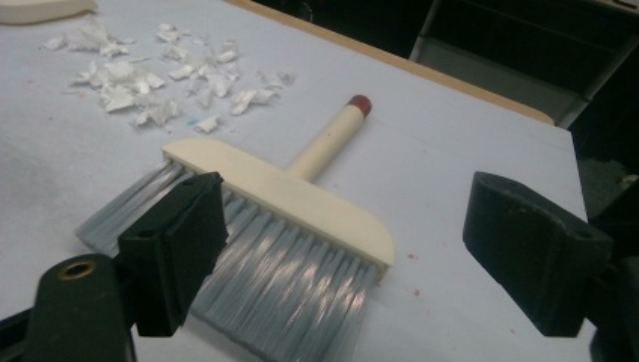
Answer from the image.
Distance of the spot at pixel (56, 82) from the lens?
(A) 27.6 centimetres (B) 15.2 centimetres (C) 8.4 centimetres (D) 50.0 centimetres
A
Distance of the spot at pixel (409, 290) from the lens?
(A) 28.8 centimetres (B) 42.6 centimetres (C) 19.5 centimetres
C
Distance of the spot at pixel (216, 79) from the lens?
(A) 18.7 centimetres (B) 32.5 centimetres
B
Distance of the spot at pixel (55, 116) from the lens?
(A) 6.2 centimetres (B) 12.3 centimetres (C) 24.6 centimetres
C
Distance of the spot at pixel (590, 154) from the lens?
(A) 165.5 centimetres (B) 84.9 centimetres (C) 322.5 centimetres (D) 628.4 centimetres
A
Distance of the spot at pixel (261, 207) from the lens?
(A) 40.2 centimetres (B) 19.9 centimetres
B
